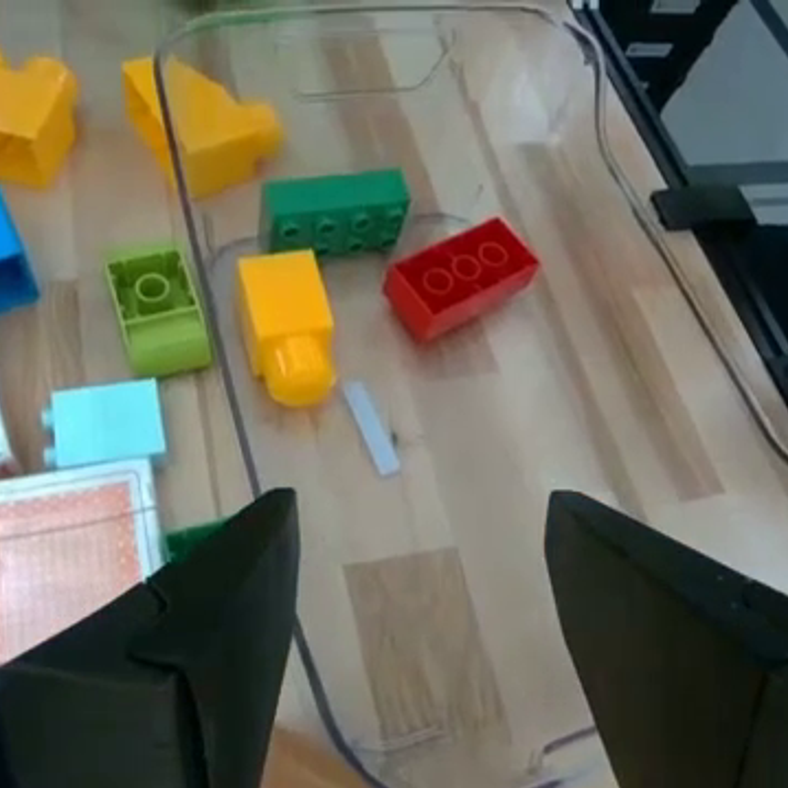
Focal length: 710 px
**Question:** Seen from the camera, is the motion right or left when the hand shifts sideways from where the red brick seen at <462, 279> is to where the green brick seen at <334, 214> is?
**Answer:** Left

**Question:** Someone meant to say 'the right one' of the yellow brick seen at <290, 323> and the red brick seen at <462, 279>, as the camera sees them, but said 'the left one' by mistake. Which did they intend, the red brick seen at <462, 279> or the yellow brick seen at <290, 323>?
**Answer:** The red brick

